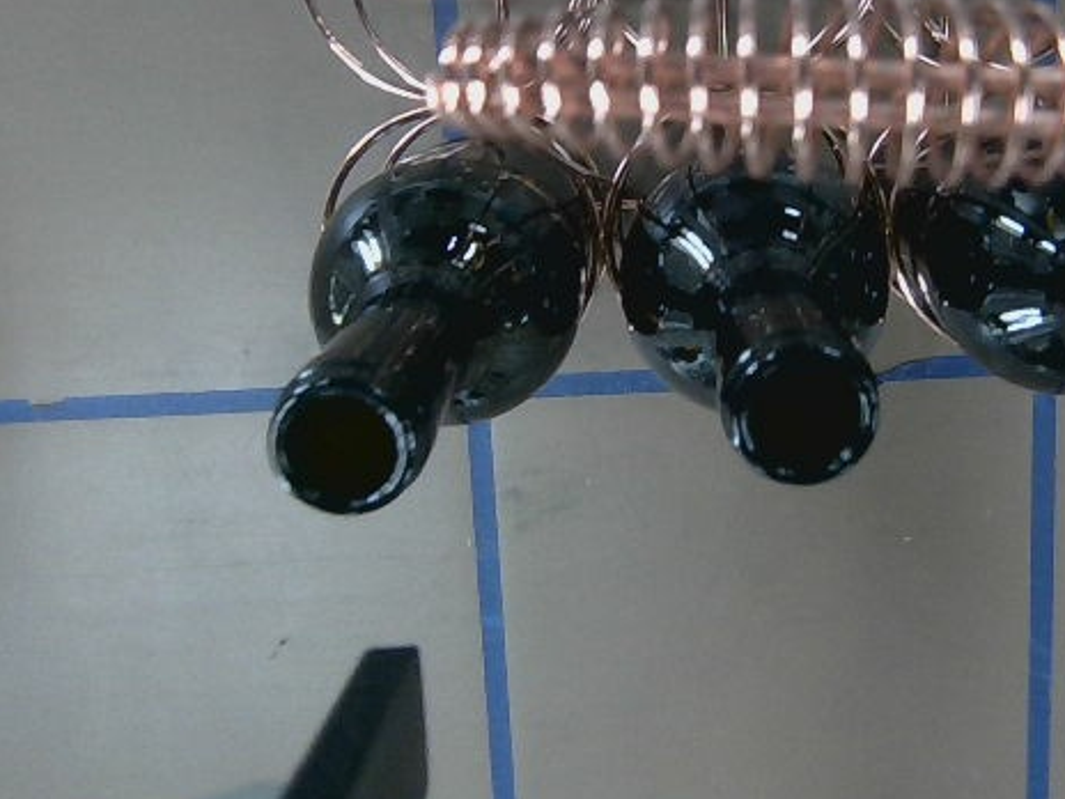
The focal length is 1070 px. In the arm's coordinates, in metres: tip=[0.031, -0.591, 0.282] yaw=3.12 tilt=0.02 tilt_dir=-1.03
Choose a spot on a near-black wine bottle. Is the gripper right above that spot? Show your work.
Near-black wine bottle: at (451, 272)
Going straight down, the gripper lands at: (698, 343)
Gap right in the picture ≈ -0.061 m
Gap up in the picture ≈ 0.050 m
Picture right, in the arm's axes = (cos(yaw), sin(yaw)) = (cos(3.12), sin(3.12)) = (-1.000, 0.022)
Picture up, in the arm's axes = (-sin(yaw), cos(yaw)) = (-0.022, -1.000)
Move = gap right × picture right + gap up × picture up = -0.061 × (-1.000, 0.022) + 0.050 × (-0.022, -1.000) = (0.060, -0.051) m
New position = tip + move = (0.031, -0.591) + (0.060, -0.051) = (0.091, -0.642) m
Length of the move = √(0.060² + (-0.051)²) = 0.079 m
Lined up (within 0.02 m)? 0.079 ≥ 0.02, so no
